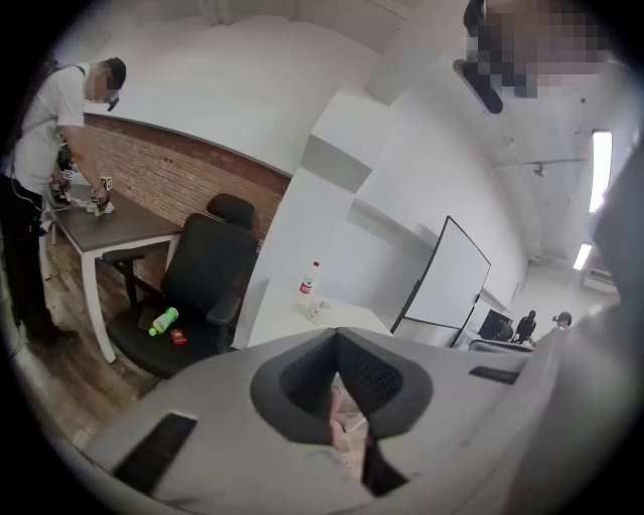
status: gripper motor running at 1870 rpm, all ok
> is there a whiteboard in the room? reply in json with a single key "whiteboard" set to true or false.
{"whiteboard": true}
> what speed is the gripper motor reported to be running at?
the gripper motor is running at 1870 rpm.
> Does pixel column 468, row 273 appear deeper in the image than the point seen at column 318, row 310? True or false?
True
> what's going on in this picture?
a tilted fisheye view of a bright room with white and brick walls, where a person in a white shirt stands working at a table near a black office chair.
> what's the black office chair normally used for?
sitting at a desk
